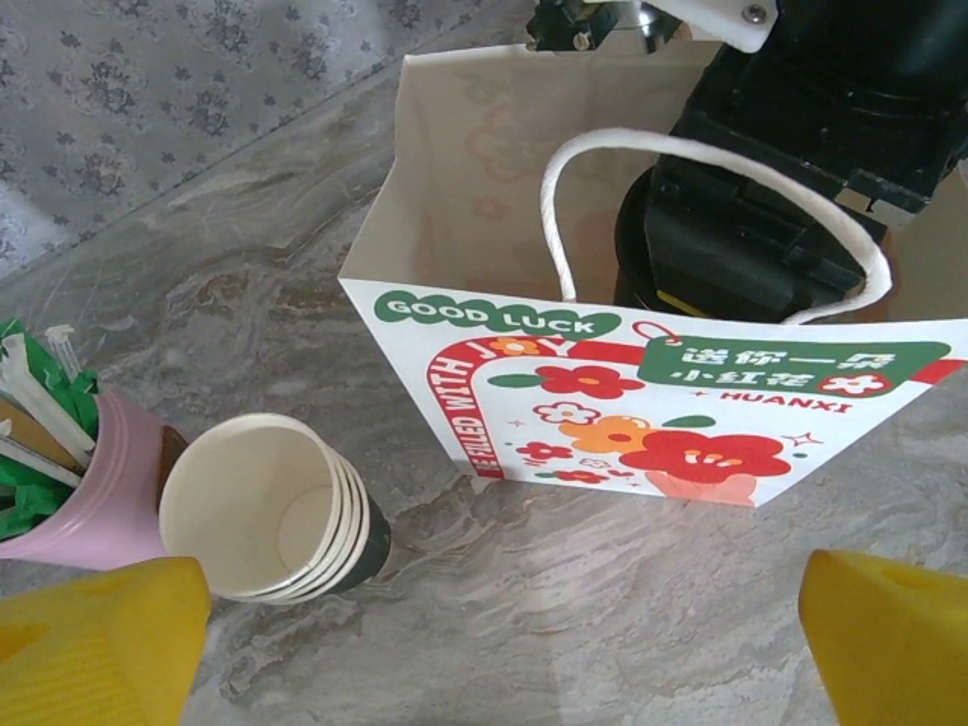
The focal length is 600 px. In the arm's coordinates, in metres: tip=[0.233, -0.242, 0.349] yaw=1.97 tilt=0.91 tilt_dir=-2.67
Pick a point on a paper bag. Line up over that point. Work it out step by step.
Paper bag: pixel (605, 394)
Spot straight below the gripper: (543, 642)
Error right in the picture: about 0.034 m
Error up in the picture: about 0.096 m
Picture right, in the arm's axes = (cos(yaw), sin(yaw)) = (cos(1.97), sin(1.97)) = (-0.389, 0.921)
Picture up, in the arm's axes = (-sin(yaw), cos(yaw)) = (-0.921, -0.389)
Move = error right * picture right + error up * picture up = 0.034 * (-0.389, 0.921) + 0.096 * (-0.921, -0.389) = (-0.102, -0.006) m
New position = tip + move = (0.233, -0.242) + (-0.102, -0.006) = (0.131, -0.248) m
Length of the move = sqrt((-0.102)^2 + (-0.006)^2) = 0.102 m
Lined up to begin with (within 0.02 m)? 0.102 >= 0.02, so no
